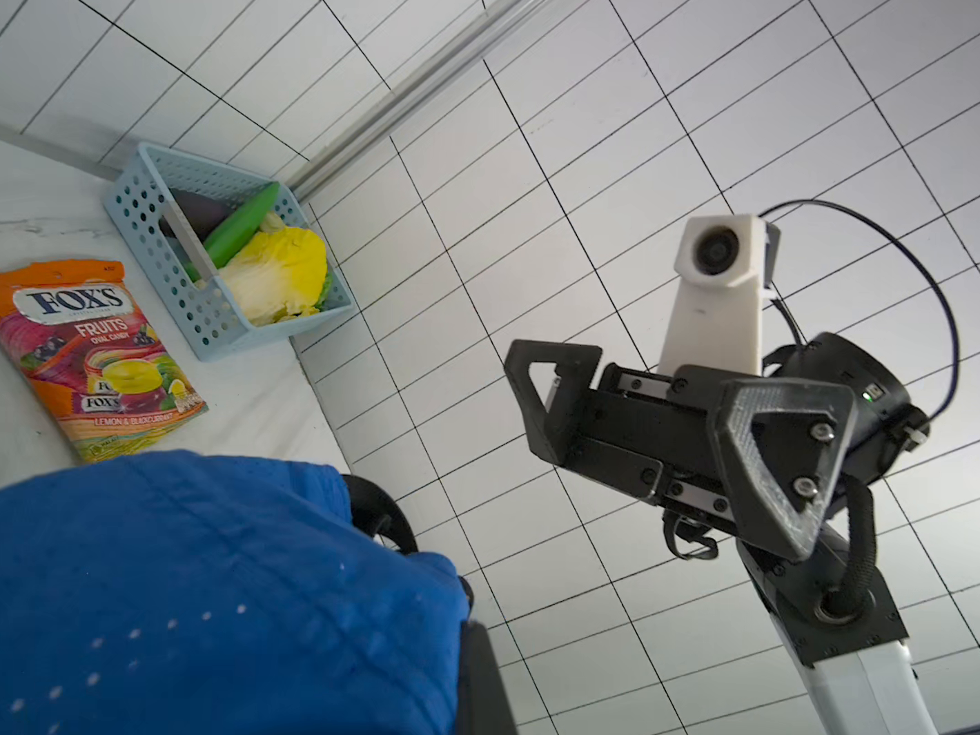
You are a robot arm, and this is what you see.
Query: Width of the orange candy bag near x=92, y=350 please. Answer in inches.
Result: 4.6 in, roughly.
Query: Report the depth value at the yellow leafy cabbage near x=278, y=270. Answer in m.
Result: The depth is 0.577 m.
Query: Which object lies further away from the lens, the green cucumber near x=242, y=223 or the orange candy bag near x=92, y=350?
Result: That's the green cucumber.
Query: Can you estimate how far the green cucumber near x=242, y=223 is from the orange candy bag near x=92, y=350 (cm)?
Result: 28.9 cm
